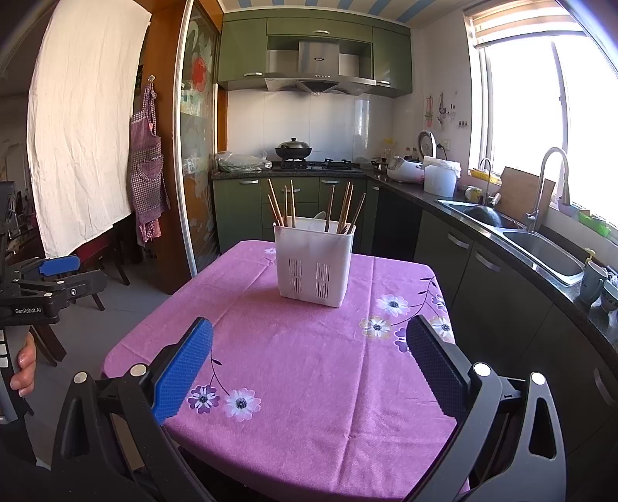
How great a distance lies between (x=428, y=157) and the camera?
1189 mm

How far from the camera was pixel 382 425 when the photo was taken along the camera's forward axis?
0.238 meters

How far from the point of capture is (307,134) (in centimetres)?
215.5

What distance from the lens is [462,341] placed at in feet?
2.441

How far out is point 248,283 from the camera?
0.537 metres

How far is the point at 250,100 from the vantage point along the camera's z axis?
1.945 metres

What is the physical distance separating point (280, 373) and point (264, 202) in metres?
1.712

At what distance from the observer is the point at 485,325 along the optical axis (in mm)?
621

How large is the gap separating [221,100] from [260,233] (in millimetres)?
1334

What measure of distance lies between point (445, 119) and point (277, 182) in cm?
146.8

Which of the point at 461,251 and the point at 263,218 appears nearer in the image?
the point at 461,251

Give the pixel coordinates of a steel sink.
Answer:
(541,247)

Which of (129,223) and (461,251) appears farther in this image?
(129,223)

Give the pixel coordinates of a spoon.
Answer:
[320, 216]

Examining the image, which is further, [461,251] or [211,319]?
[461,251]

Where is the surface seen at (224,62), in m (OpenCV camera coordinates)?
(-0.705, -1.636, 1.442)

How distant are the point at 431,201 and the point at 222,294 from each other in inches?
40.78

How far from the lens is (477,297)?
68.3cm

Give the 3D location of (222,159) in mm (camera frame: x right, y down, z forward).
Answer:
(-707, -795, 1792)
